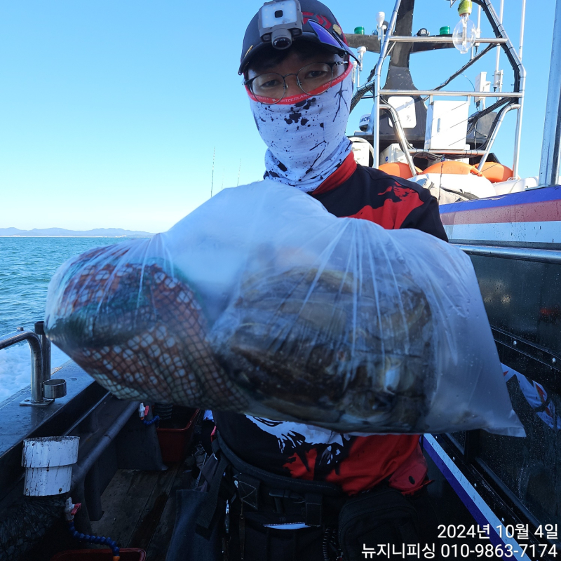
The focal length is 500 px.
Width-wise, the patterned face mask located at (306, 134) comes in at 0.204 m.
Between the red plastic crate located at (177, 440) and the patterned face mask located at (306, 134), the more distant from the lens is the red plastic crate.
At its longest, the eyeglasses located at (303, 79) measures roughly 0.144 m.
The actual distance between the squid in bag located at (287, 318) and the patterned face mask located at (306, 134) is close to 0.348 m.
